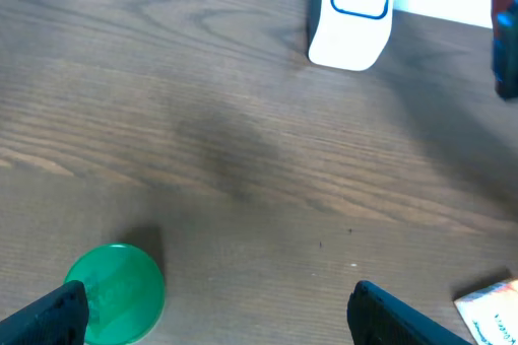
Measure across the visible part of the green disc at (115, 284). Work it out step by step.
True span: about 6.3 cm
Opposite edges: (102, 246), (135, 341)
Apparent span = sqrt((135 - 102)^2 + (341 - 246)^2) = 101 px
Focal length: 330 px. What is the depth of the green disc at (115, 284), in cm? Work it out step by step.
Depth = focal length * true span / apparent span = 330 * 6.3 / 101 = 20.6 cm
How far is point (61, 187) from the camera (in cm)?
31.8
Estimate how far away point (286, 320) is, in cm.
29.8
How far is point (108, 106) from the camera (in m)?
0.362
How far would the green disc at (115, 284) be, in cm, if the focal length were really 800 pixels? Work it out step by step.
Depth = focal length * true span / apparent span = 800 * 6.3 / 101 = 49.9 cm
